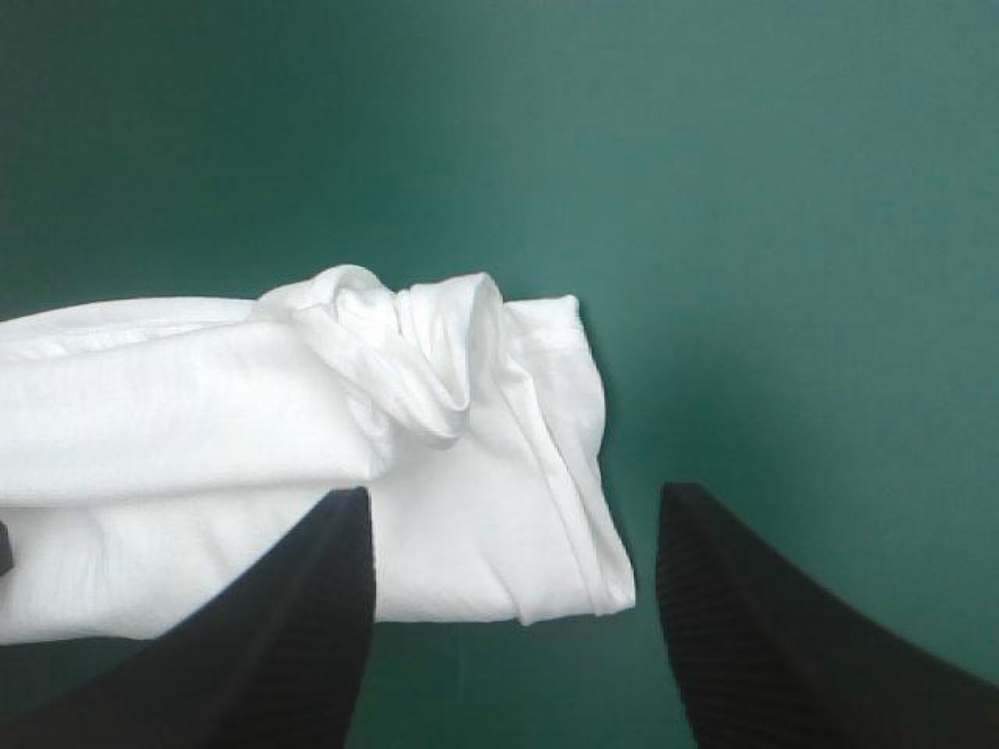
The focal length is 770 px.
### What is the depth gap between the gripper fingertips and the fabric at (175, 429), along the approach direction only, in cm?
Approximately 13.4cm.

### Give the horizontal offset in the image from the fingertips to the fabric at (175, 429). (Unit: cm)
I'd say 11.2cm to the left.

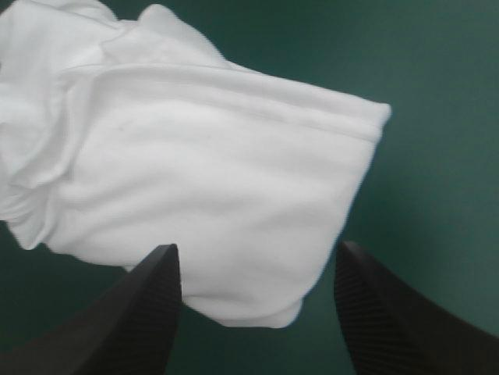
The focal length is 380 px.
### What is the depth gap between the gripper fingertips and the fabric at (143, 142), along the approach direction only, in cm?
Approximately 11.5cm.

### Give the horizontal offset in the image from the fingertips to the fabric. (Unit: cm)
I'd say 6.4cm to the left.

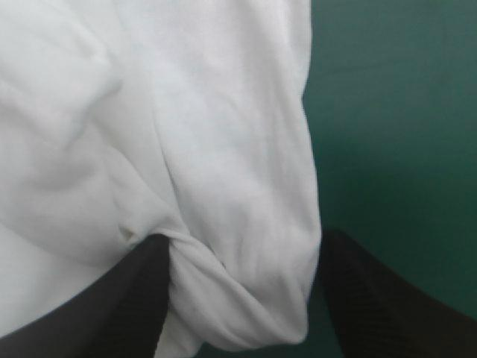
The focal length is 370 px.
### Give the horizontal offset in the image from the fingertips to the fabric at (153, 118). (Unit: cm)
I'd say 2.6cm to the left.

